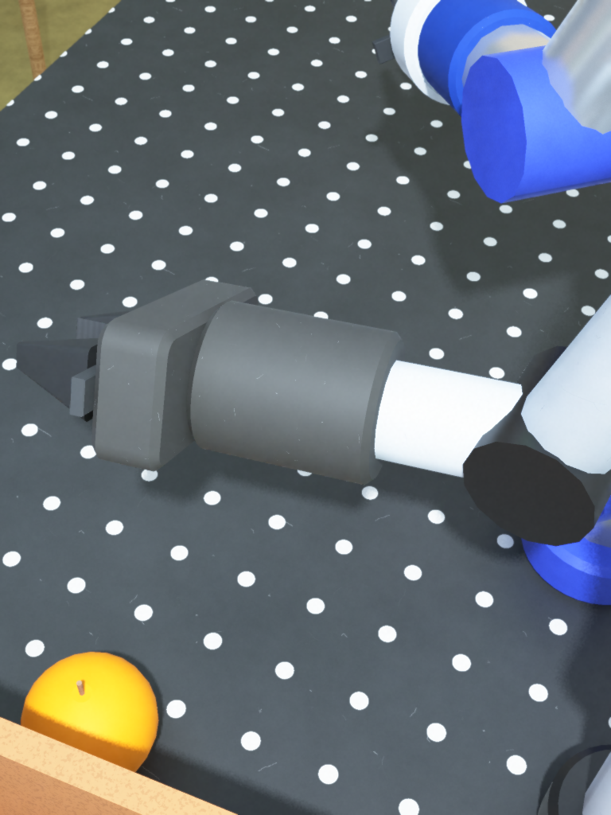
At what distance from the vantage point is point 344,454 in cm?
41.9

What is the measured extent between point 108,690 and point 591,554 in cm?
26.5

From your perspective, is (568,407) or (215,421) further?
(215,421)

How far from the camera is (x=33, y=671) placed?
555 mm

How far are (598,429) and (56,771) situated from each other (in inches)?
9.33

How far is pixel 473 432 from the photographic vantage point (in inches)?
16.22

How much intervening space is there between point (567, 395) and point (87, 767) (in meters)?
0.23

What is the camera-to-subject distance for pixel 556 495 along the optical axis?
0.40 metres

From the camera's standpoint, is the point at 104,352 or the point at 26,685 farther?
the point at 26,685

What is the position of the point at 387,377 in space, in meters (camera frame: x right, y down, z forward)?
(0.033, -0.012, 0.424)

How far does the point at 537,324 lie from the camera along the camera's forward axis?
28.96 inches

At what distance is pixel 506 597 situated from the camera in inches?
23.33

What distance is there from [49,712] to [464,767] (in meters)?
0.21

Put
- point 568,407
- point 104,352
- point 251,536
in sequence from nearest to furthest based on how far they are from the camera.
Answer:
point 568,407 < point 104,352 < point 251,536

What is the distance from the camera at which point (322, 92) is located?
3.000 feet

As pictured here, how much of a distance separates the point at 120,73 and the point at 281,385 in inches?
23.64

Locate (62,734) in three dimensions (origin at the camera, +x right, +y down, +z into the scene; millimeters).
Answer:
(-110, 147, 477)

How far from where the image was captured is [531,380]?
421 millimetres

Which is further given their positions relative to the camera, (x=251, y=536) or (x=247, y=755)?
(x=251, y=536)

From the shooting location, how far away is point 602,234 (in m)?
0.80

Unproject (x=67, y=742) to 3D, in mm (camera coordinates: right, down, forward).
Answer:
(-107, 151, 476)

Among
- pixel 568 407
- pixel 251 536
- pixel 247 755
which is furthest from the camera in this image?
pixel 251 536

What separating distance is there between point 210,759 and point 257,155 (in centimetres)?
50.0
